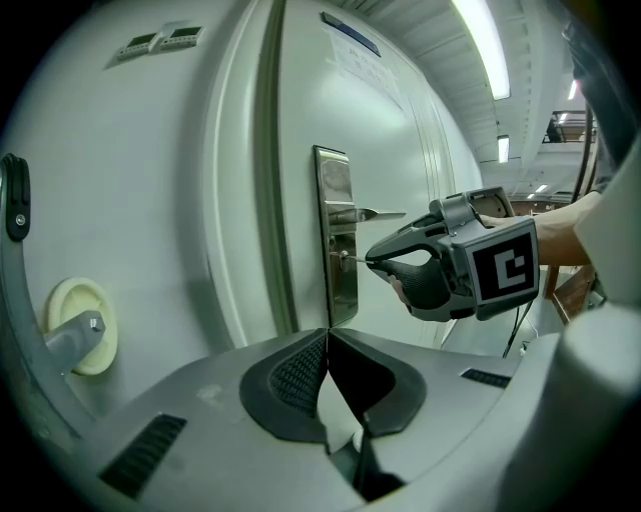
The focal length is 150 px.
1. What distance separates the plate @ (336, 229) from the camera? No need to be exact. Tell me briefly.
The plate @ (336, 229) is at a depth of 25 centimetres.
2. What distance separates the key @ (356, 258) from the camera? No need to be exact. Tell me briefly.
The key @ (356, 258) is at a depth of 27 centimetres.
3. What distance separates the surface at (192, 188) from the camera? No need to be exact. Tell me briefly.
The surface at (192, 188) is at a depth of 16 centimetres.
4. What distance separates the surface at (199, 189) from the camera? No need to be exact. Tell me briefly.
The surface at (199, 189) is at a depth of 16 centimetres.
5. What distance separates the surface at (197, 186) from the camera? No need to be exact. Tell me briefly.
The surface at (197, 186) is at a depth of 16 centimetres.
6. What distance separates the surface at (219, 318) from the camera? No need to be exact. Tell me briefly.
The surface at (219, 318) is at a depth of 19 centimetres.
